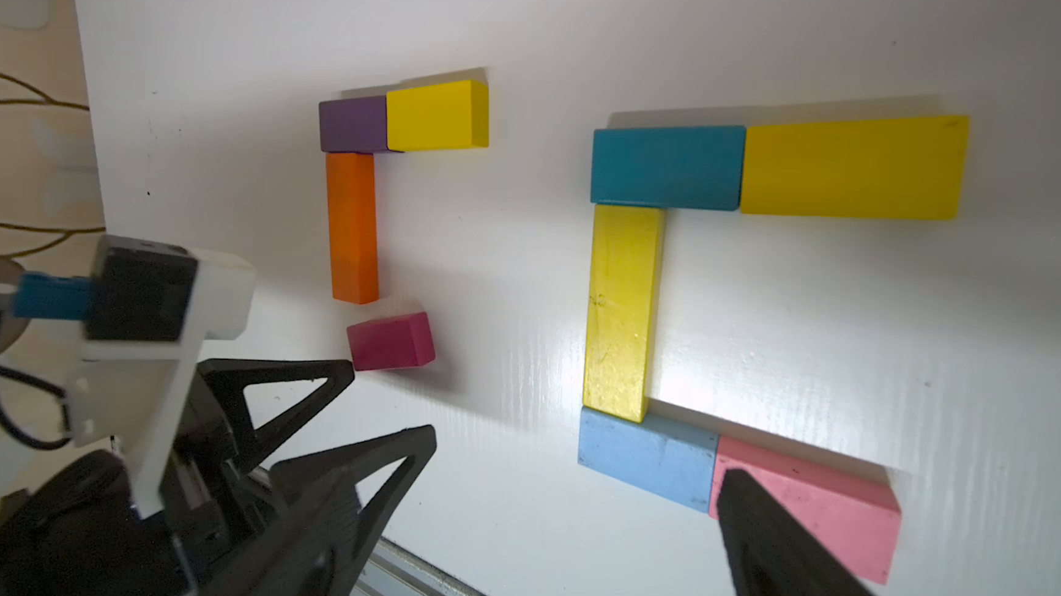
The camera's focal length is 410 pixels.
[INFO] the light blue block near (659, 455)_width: 3 cm
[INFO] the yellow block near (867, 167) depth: 14 cm
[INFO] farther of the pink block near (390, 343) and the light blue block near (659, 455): the pink block
